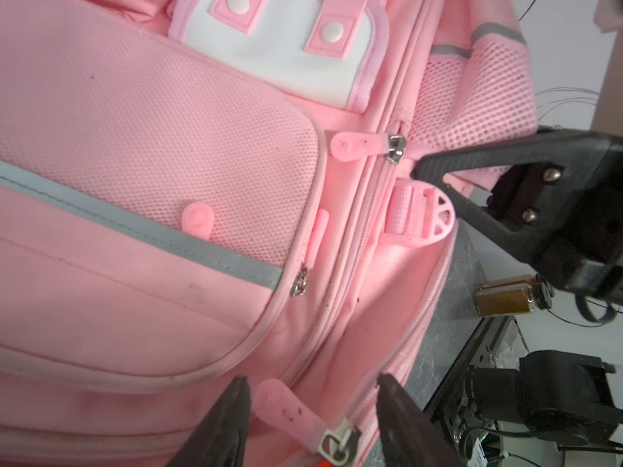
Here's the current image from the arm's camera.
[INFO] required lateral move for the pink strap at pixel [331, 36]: Right
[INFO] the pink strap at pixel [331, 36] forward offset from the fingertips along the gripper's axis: 12.3 centimetres
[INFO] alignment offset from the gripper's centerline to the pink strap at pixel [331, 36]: Right 1.1 centimetres; up 11.7 centimetres
